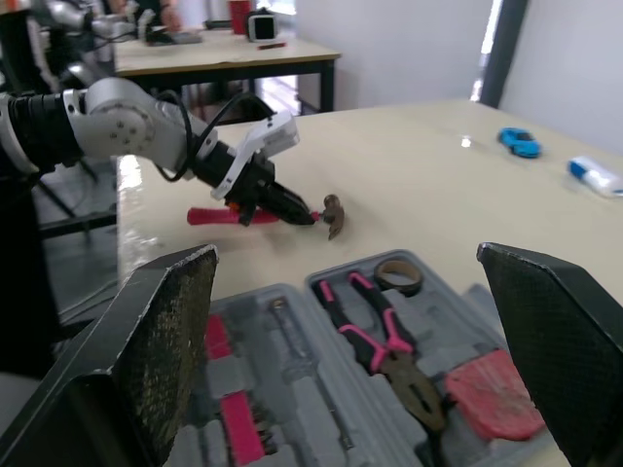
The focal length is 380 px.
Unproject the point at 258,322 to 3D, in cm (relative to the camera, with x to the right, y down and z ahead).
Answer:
(-4.4, 7.4, 31.5)

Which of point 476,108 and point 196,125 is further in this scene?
point 476,108

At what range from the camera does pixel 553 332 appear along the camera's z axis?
72 millimetres

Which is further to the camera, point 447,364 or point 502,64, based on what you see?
point 502,64

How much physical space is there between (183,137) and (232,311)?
176mm

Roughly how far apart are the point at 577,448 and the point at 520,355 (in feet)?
0.067

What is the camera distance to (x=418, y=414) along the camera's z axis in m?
0.241

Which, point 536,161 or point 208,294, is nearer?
point 208,294

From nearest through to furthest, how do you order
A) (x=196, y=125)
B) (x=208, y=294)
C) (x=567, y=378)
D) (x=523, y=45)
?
(x=567, y=378), (x=208, y=294), (x=196, y=125), (x=523, y=45)

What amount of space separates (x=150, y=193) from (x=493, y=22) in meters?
0.812

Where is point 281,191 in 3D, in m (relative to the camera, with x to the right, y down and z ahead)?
(-0.033, -0.045, 0.414)

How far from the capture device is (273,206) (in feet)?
1.346

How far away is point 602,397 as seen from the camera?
0.199 ft

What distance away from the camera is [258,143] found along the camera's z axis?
1.228 ft

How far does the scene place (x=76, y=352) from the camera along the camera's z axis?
0.188 ft

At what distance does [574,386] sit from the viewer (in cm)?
6.7

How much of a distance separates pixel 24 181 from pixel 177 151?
135mm

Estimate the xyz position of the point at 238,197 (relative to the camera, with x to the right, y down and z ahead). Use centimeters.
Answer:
(-7.6, -3.6, 39.4)

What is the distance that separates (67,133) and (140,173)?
0.813 ft

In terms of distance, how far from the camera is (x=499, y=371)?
265 mm

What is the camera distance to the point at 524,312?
0.269ft

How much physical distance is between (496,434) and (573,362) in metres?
0.203

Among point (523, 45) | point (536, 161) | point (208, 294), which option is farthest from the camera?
point (523, 45)
